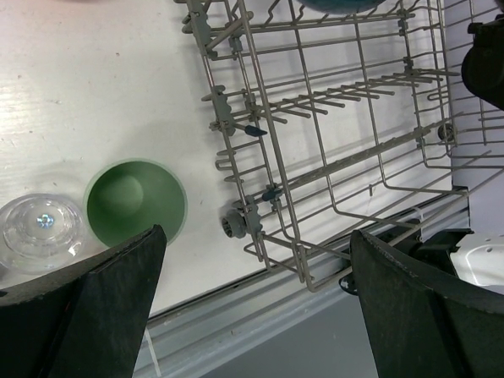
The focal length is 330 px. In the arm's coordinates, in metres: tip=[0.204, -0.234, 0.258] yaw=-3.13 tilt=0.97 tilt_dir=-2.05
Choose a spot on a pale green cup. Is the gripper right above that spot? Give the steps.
Pale green cup: at (136, 203)
Going straight down, the gripper lands at: (133, 198)
Gap right in the picture ≈ 0.003 m
Gap up in the picture ≈ -0.006 m
Picture right, in the arm's axes = (cos(yaw), sin(yaw)) = (cos(-3.13), sin(-3.13)) = (-1.000, -0.012)
Picture up, in the arm's axes = (-sin(yaw), cos(yaw)) = (0.012, -1.000)
Move = gap right * picture right + gap up * picture up = 0.003 * (-1.000, -0.012) + (-0.006) * (0.012, -1.000) = (-0.003, 0.006) m
New position = tip + move = (0.204, -0.234) + (-0.003, 0.006) = (0.201, -0.228) m
Distance to move = sqrt((-0.003)^2 + 0.006^2) = 0.007 m
Lined up (within 0.02 m)? 0.007 < 0.02, so yes
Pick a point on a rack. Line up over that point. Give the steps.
Rack: at (338, 117)
Going straight down, the gripper lands at: (133, 198)
Gap right in the picture ≈ 0.290 m
Gap up in the picture ≈ 0.112 m
Picture right, in the arm's axes = (cos(yaw), sin(yaw)) = (cos(-3.13), sin(-3.13)) = (-1.000, -0.012)
Picture up, in the arm's axes = (-sin(yaw), cos(yaw)) = (0.012, -1.000)
Move = gap right * picture right + gap up * picture up = 0.290 * (-1.000, -0.012) + 0.112 * (0.012, -1.000) = (-0.289, -0.115) m
New position = tip + move = (0.204, -0.234) + (-0.289, -0.115) = (-0.085, -0.349) m
Distance to move = sqrt((-0.289)^2 + (-0.115)^2) = 0.311 m
Already lined up (within 0.02 m)? 0.311 >= 0.02, so no
